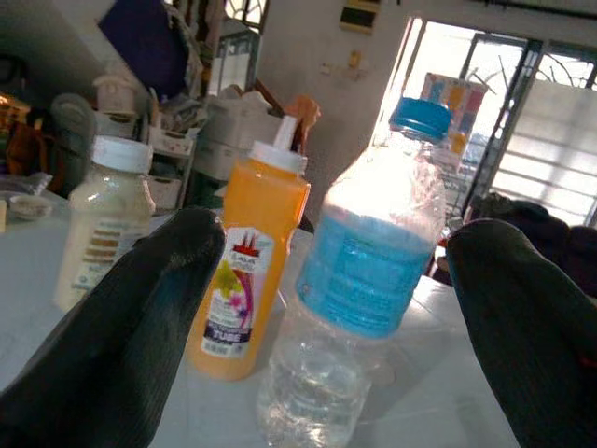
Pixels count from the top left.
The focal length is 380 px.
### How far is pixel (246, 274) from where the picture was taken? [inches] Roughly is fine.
9 inches.

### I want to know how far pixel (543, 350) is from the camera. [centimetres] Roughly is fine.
The depth is 7 centimetres.

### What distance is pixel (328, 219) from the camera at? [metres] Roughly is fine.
The camera is 0.20 metres from pixel (328, 219).

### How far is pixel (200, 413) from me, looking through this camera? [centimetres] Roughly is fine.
About 23 centimetres from the camera.

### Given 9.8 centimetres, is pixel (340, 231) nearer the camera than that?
no

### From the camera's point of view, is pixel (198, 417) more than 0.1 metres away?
yes

